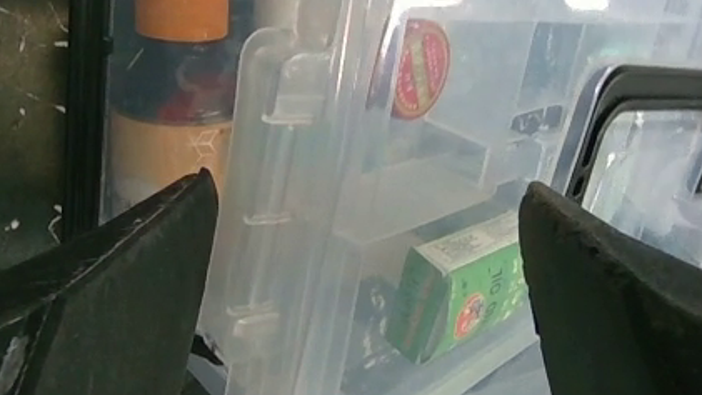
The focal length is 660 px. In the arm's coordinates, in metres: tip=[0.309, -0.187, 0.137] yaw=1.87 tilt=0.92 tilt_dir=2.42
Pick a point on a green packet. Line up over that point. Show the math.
Green packet: at (437, 315)
Spot straight below the gripper: (363, 187)
Error right in the picture ≈ 0.023 m
Error up in the picture ≈ -0.049 m
Picture right, in the arm's axes = (cos(yaw), sin(yaw)) = (cos(1.87), sin(1.87)) = (-0.295, 0.956)
Picture up, in the arm's axes = (-sin(yaw), cos(yaw)) = (-0.956, -0.295)
Move = error right × picture right + error up × picture up = 0.023 × (-0.295, 0.956) + (-0.049) × (-0.956, -0.295) = (0.040, 0.036) m
Target = tip + move = (0.309, -0.187) + (0.040, 0.036) = (0.349, -0.151) m
Length of the move = √(0.040² + 0.036²) = 0.054 m
Lined up to begin with (within 0.02 m)? 0.054 ≥ 0.02, so no
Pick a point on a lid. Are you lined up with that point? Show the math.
Lid: at (177, 7)
Spot straight below the gripper: (363, 187)
Error right in the picture ≈ 0.009 m (measured in the arm's xy plane; from this camera angle, the point appears left of the landing spot)
Error up in the picture ≈ 0.023 m
Picture right, in the arm's axes = (cos(yaw), sin(yaw)) = (cos(1.87), sin(1.87)) = (-0.295, 0.956)
Picture up, in the arm's axes = (-sin(yaw), cos(yaw)) = (-0.956, -0.295)
Move = error right × picture right + error up × picture up = 0.009 × (-0.295, 0.956) + 0.023 × (-0.956, -0.295) = (-0.025, 0.002) m
Target = tip + move = (0.309, -0.187) + (-0.025, 0.002) = (0.284, -0.185) m
Length of the move = √((-0.025)² + 0.002²) = 0.025 m
Lined up (within 0.02 m)? 0.025 ≥ 0.02, so no
